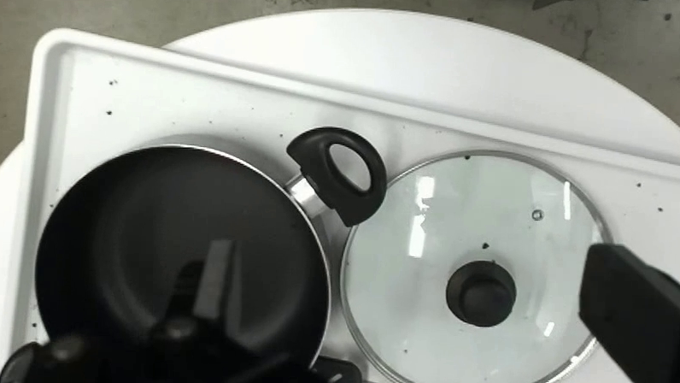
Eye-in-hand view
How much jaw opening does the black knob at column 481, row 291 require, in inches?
2.4 inches.
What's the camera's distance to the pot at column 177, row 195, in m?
0.609 meters.
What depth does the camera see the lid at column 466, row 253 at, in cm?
58.8 centimeters.
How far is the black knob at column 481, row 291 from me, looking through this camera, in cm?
55.2 centimeters.
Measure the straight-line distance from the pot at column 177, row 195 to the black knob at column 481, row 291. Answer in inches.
11.7 inches.
